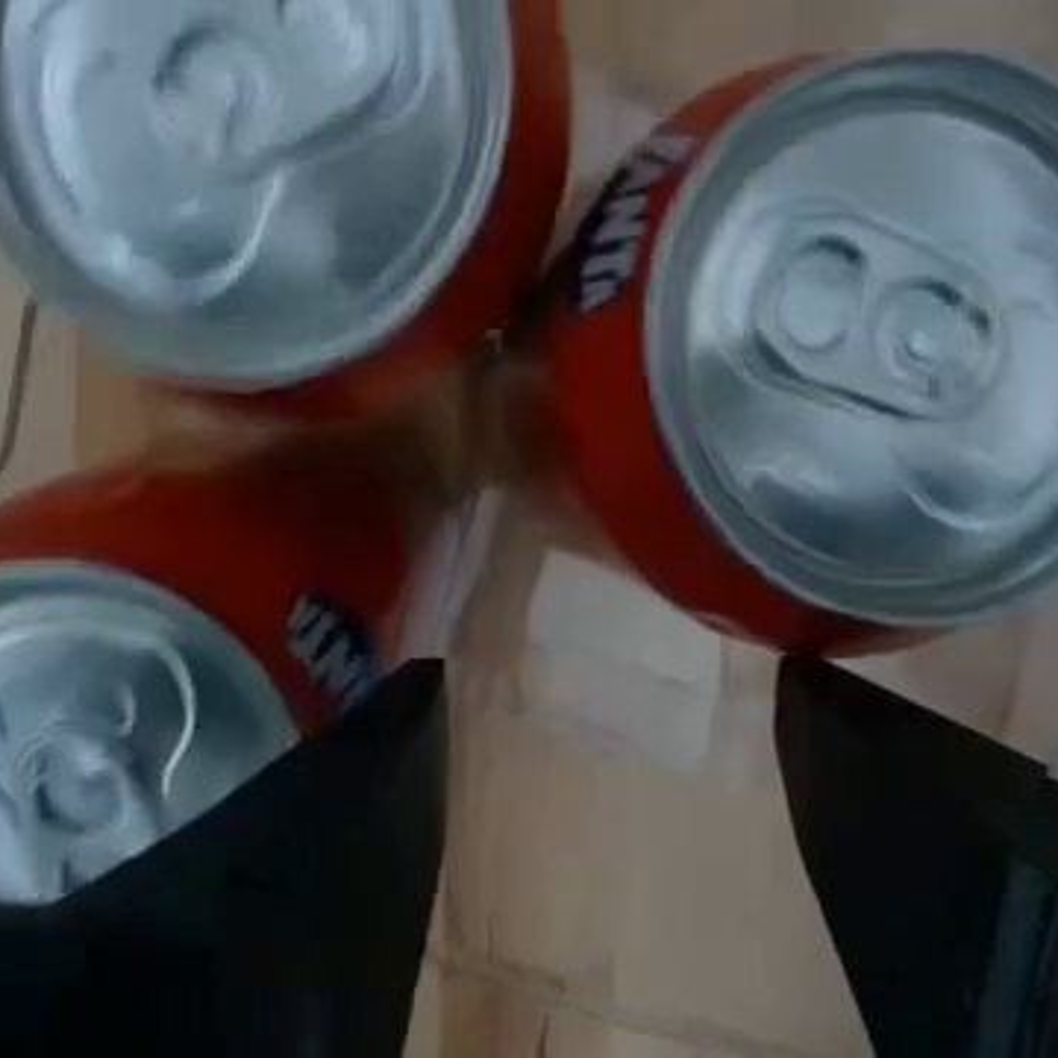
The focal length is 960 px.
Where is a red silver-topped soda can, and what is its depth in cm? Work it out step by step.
Location: (865, 336)
Edge pixels: (780, 67), (951, 623)
Apparent size = √((951 − 780)² + (623 − 67)²) = 582 px
Actual size ≈ 5.4 cm
Distance = focal length × actual size ÷ apparent size = 960 × 5.4 ÷ 582 = 8.9 cm
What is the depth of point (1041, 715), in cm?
23.8
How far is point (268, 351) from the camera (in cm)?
9.3
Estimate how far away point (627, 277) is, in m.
0.093
